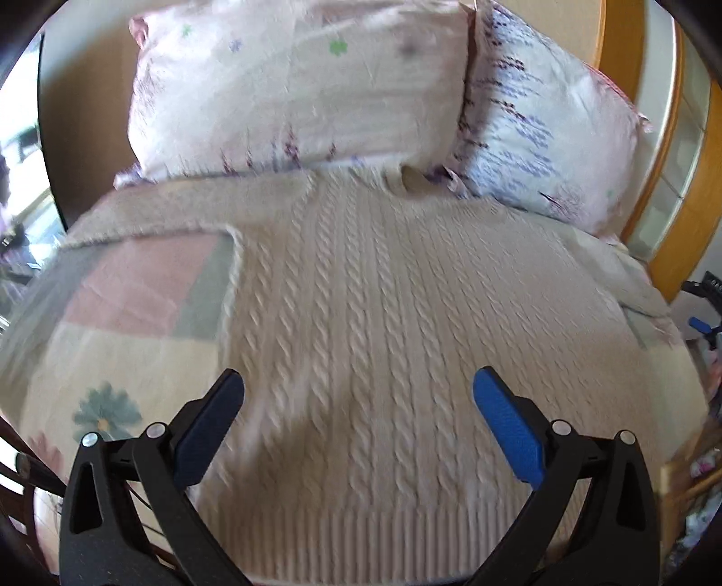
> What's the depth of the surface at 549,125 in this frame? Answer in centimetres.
31.6cm
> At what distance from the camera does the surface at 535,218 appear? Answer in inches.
16.3in
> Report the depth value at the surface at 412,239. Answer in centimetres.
29.8cm
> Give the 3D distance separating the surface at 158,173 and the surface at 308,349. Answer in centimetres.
40.9cm
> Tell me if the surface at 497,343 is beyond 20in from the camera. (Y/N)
N
